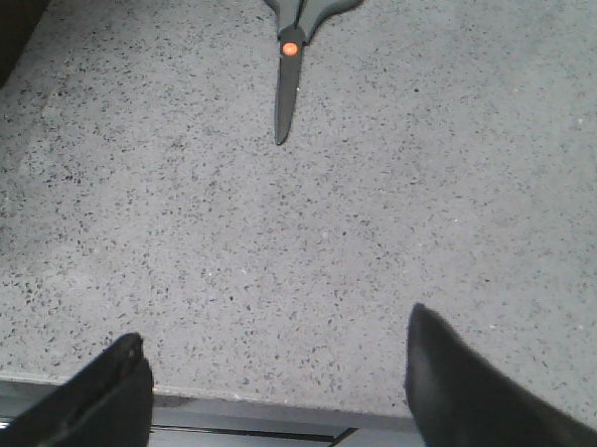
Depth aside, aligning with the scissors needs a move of 1.6 cm to the right and 8.8 cm up.
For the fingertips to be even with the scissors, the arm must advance 29.4 cm.
